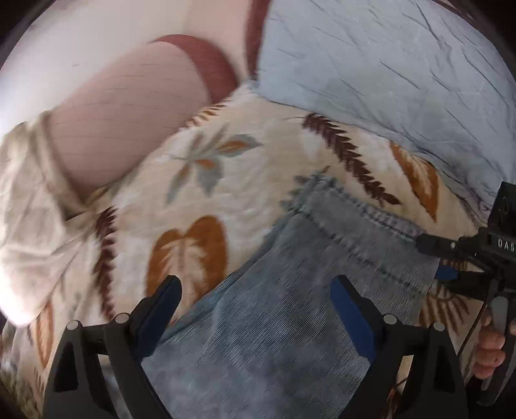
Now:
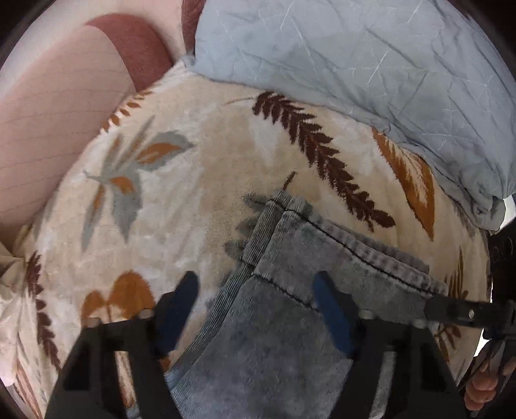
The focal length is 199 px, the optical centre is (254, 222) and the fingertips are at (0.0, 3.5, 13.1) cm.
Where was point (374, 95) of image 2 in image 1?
[390, 115]
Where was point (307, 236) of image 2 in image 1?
[333, 195]
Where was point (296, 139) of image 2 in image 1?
[332, 146]
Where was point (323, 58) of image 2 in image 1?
[352, 88]
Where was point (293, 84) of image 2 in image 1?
[331, 108]
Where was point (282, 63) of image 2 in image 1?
[322, 92]
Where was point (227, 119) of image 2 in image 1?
[284, 129]
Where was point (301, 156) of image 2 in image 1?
[334, 156]
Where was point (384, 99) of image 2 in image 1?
[398, 117]
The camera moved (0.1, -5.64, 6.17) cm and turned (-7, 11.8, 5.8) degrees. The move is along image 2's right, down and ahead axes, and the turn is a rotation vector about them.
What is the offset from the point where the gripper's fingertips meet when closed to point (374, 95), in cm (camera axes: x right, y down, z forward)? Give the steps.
Same point in image 1: (390, 115)
Lens distortion: too large to triangulate
Estimated depth ≈ 18.1 cm
Right of the camera ≈ 15.3 cm
Down from the camera ≈ -16.1 cm
Offset = (right, down, depth) - fingertips = (15.3, -16.1, 18.1) - (0.0, 3.5, 13.1) = (15.3, -19.6, 5.0) cm
Would the fingertips close on that exact spot? no
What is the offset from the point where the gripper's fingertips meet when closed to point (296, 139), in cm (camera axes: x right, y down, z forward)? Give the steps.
Same point in image 1: (332, 146)
Lens distortion: too large to triangulate
Estimated depth ≈ 15.8 cm
Right of the camera ≈ 3.6 cm
Down from the camera ≈ -7.1 cm
Offset = (right, down, depth) - fingertips = (3.6, -7.1, 15.8) - (0.0, 3.5, 13.1) = (3.6, -10.6, 2.7) cm
Would the fingertips close on that exact spot? no
